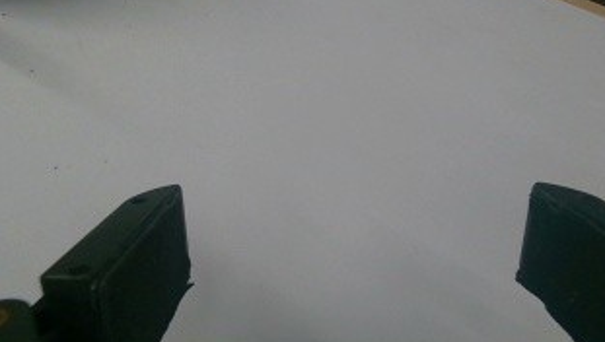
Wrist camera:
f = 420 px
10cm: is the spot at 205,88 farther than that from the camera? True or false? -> true
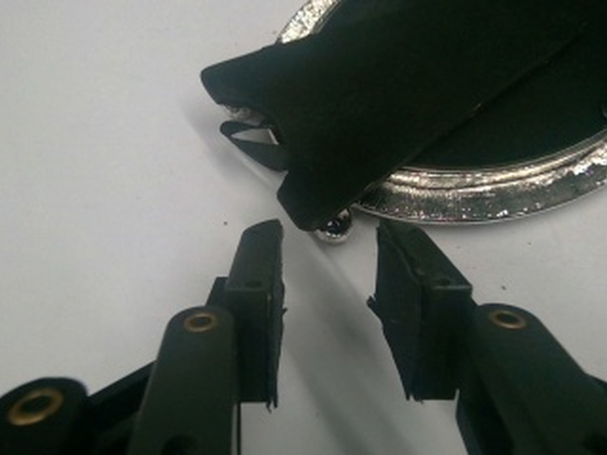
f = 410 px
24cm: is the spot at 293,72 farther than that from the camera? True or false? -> false
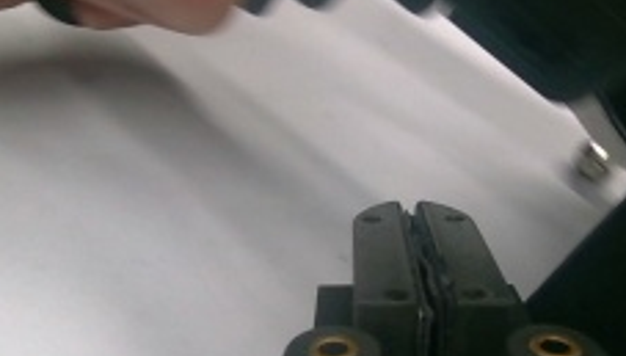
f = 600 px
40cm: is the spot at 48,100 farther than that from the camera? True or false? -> false
